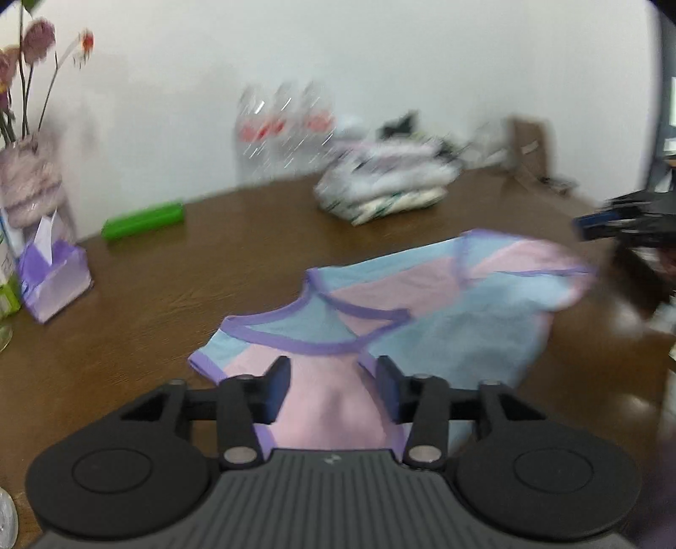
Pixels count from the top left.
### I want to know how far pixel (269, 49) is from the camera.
53.2 centimetres

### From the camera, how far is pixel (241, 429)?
7.3 centimetres

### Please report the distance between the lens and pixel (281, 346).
27.2 centimetres

